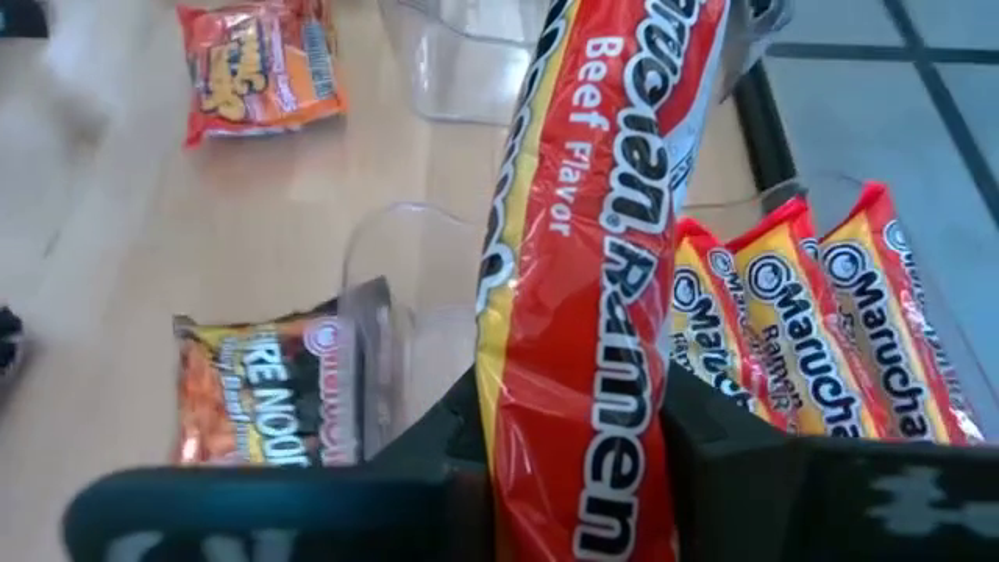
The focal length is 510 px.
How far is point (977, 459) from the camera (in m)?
0.035
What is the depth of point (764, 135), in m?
0.376
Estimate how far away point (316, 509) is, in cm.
3.4
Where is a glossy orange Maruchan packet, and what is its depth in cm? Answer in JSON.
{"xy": [258, 52], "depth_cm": 34.4}
